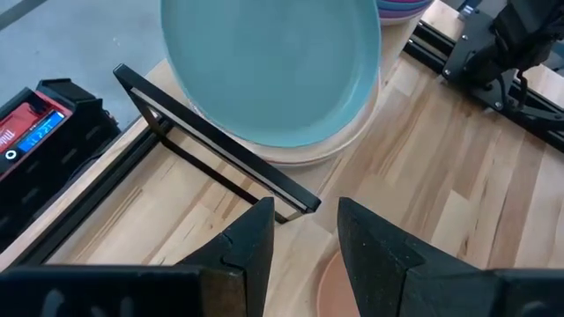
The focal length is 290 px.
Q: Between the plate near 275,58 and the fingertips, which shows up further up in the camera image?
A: The plate near 275,58 is further up in the camera image.
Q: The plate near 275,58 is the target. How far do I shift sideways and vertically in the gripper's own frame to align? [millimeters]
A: The sideways and vertical offset from the gripper's axis to the plate near 275,58 is 18 mm left and 54 mm up.
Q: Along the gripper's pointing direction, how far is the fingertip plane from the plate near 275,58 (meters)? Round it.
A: Depth-wise, along the approach, the plate near 275,58 lies in front of the fingers by 0.18 m.
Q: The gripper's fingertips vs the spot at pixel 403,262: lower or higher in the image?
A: The gripper's fingertips are higher in the image.
